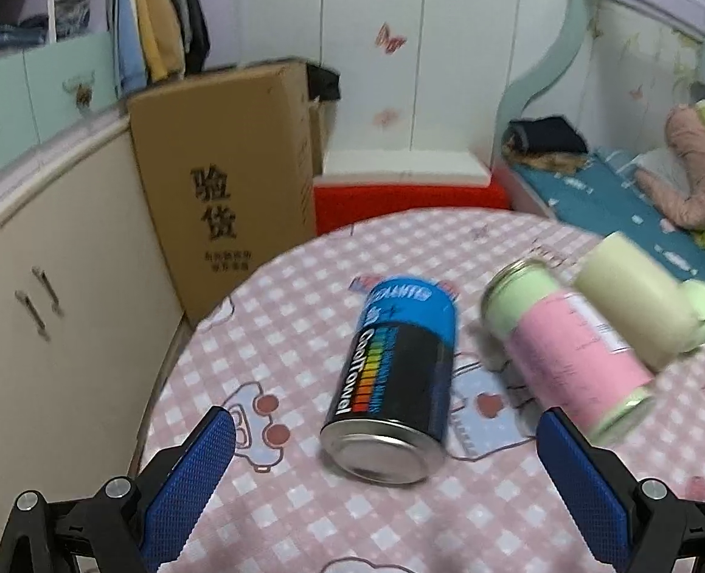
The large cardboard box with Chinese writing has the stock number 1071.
Need the farther of the pink checked cloth at pixel (384, 531) and the point at pixel (703, 309) from the camera.
The point at pixel (703, 309), I'd say.

For this image, determine the depth of the spot at pixel (184, 519).
That's 7.4cm.

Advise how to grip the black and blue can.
Close the jaws evenly around the sides of its body, gently enough not to dent it.

I'd like the distance from the camera to the cardboard box at pixel (232, 184).
Estimated at 93.7cm.

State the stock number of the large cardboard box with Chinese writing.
The stock number of the large cardboard box is 1071.

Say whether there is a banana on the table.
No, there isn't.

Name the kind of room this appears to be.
A bedroom

